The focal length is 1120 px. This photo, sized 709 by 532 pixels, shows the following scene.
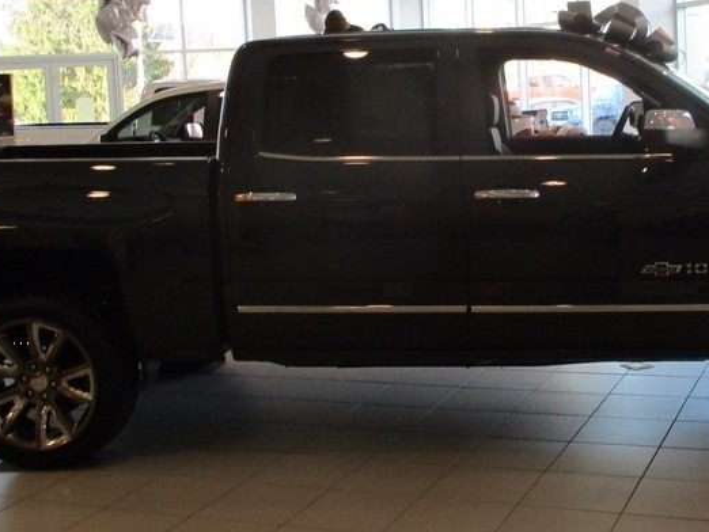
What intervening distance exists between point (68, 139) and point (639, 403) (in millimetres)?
8525

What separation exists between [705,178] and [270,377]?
2.85 metres

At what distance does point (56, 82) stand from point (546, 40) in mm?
16960

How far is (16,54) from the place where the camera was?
19901 millimetres

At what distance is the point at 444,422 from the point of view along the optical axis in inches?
200

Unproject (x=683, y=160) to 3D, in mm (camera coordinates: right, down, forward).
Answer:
(1235, -393, 4097)

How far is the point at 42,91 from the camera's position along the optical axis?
790 inches

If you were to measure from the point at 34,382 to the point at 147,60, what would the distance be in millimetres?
17057

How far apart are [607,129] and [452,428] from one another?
10.4 ft

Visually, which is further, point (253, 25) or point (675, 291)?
point (253, 25)

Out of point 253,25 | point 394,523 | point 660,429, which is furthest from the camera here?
point 253,25

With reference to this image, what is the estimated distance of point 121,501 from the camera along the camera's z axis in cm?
437

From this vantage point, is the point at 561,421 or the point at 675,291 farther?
the point at 561,421

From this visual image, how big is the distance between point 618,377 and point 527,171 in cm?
186

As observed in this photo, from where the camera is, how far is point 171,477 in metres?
4.62

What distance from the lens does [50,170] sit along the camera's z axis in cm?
454

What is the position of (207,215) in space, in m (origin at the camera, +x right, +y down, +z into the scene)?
(-0.57, -0.20, 4.41)

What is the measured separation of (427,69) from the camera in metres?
4.39

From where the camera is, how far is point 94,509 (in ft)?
14.1

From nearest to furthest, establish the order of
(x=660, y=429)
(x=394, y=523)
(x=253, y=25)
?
(x=394, y=523)
(x=660, y=429)
(x=253, y=25)

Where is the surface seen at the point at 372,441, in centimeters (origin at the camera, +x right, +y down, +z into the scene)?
(8, 75, 488)

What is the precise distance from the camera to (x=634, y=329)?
4.20 metres

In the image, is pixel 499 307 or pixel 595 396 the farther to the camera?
pixel 595 396
